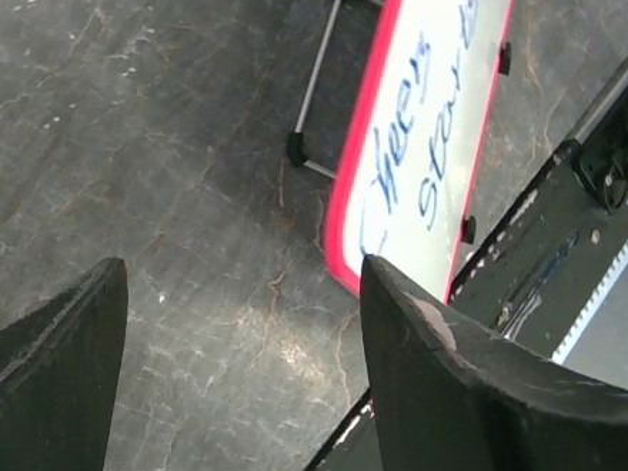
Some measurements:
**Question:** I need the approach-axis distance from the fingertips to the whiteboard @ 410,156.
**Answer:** Around 12.7 centimetres forward.

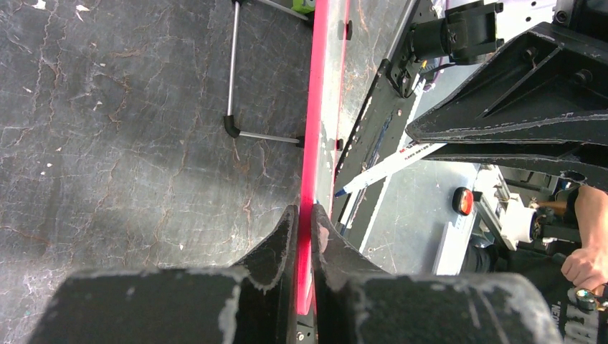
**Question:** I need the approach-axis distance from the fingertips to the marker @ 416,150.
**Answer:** Around 4.1 centimetres forward.

